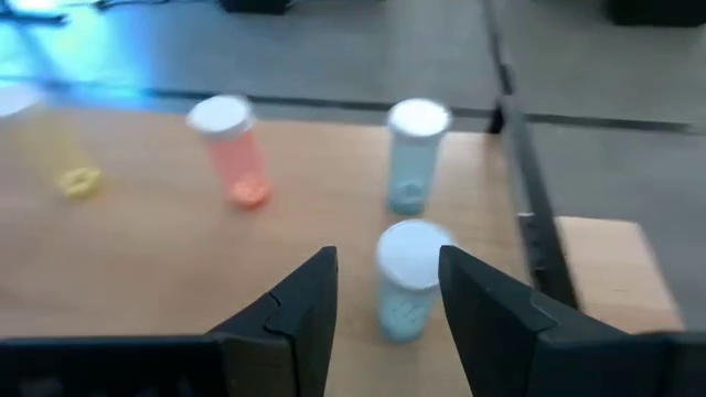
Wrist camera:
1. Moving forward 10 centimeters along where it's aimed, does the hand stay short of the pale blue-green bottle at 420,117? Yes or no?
No.
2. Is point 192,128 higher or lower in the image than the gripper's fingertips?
Point 192,128 is higher in the image.
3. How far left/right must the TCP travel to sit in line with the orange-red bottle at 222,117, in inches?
Maybe 3 inches to the left.
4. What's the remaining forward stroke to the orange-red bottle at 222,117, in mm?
Around 69 millimeters forward.
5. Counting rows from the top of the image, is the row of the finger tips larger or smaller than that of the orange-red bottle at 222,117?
The row number is larger for the finger tips.
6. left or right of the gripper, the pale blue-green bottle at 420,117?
From what I can see, right.
